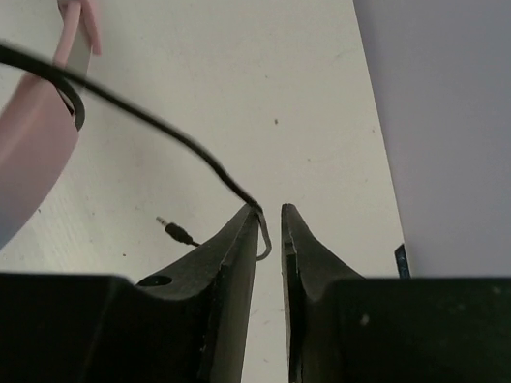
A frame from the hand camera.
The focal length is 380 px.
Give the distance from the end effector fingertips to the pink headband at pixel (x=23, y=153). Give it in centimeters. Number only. 8.6
